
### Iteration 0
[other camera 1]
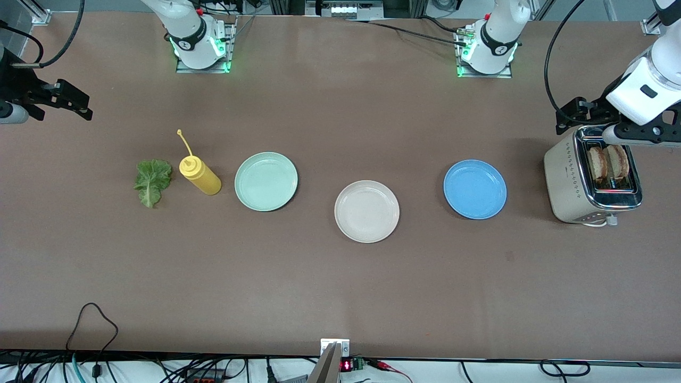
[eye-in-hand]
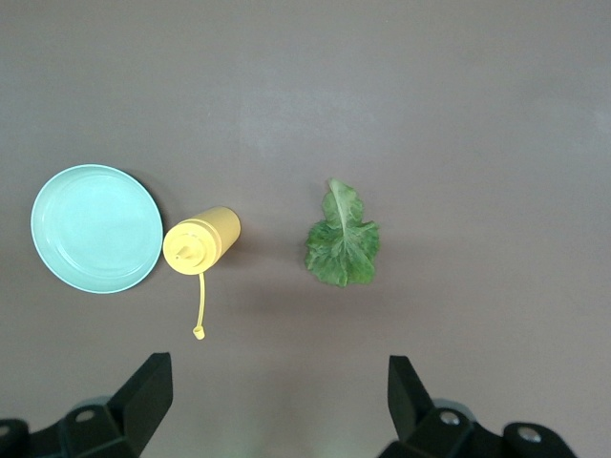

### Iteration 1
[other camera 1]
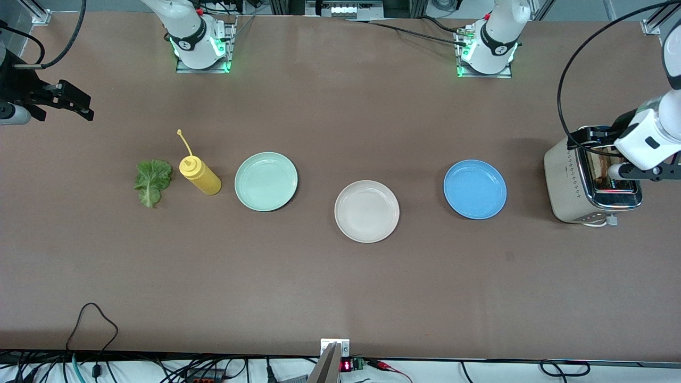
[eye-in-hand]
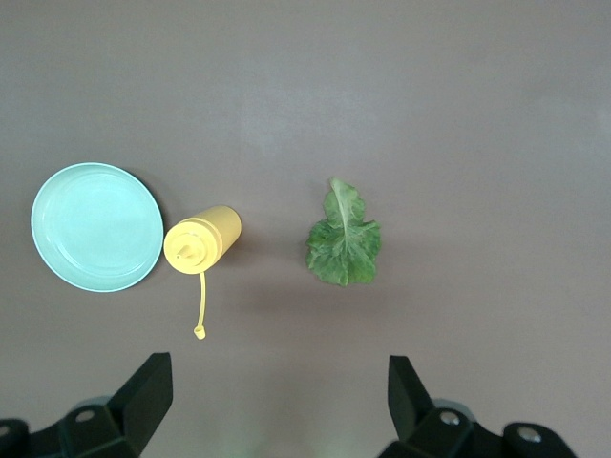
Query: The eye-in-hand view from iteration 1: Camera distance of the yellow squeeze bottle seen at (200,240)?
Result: 41.2 cm.
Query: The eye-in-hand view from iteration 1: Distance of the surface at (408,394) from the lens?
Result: 11.8 cm.
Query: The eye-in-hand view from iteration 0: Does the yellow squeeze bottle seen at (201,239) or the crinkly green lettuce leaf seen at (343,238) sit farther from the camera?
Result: The crinkly green lettuce leaf.
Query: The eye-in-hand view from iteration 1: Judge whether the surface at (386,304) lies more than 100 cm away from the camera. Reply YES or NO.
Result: NO.
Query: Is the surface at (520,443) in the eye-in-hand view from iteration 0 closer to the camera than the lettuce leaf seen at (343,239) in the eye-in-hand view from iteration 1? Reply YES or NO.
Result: YES.
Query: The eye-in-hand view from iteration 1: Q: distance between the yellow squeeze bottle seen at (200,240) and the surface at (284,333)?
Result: 26.7 cm.
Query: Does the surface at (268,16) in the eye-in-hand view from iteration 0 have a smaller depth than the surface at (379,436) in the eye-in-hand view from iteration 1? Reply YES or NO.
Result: YES.
